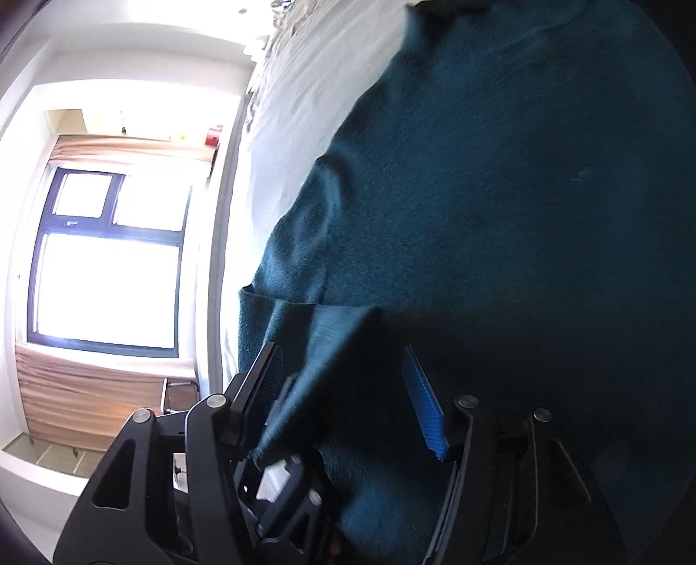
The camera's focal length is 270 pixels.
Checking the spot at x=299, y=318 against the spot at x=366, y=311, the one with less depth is the spot at x=366, y=311.
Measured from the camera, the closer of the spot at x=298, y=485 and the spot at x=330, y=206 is the spot at x=298, y=485.
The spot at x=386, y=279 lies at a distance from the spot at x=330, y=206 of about 8.3 centimeters.
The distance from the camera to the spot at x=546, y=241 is 8.2 centimeters.
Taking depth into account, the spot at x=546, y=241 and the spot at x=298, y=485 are 17.1 centimeters apart.
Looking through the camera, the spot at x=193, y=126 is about 212.0 centimeters away.
